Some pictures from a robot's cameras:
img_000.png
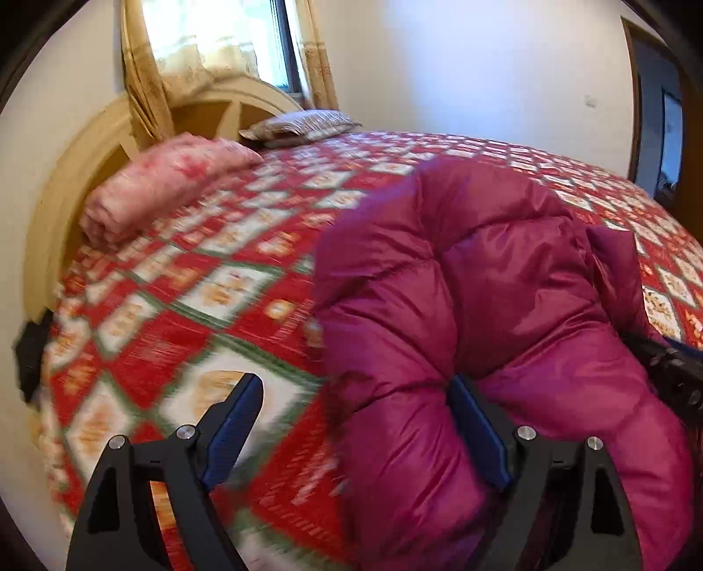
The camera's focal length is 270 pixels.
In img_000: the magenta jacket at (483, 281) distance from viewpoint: 0.112 metres
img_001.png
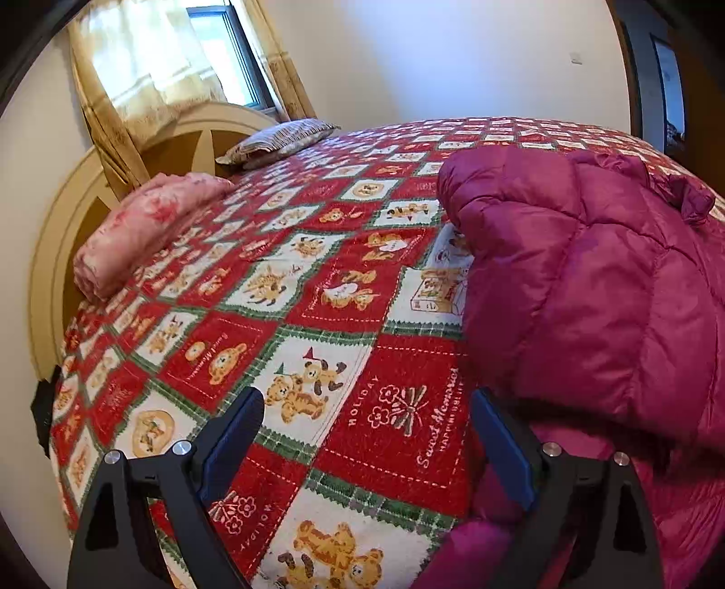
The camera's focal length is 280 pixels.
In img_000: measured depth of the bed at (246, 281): 0.254 metres
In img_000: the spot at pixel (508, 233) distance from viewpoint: 0.117 metres
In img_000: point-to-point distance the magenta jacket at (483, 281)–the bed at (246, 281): 0.219 metres
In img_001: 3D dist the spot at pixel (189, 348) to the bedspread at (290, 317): 0.106 metres
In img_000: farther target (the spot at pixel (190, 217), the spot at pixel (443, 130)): the spot at pixel (443, 130)
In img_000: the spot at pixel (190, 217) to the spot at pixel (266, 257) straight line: 0.335 metres
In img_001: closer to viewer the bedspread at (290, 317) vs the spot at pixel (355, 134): the bedspread at (290, 317)
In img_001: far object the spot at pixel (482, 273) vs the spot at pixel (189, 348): the spot at pixel (189, 348)
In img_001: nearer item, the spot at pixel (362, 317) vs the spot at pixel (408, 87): the spot at pixel (362, 317)
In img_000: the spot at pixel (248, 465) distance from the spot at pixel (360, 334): 0.098 metres
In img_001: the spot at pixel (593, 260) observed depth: 0.081 metres
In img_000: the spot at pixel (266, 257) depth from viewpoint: 0.287 metres
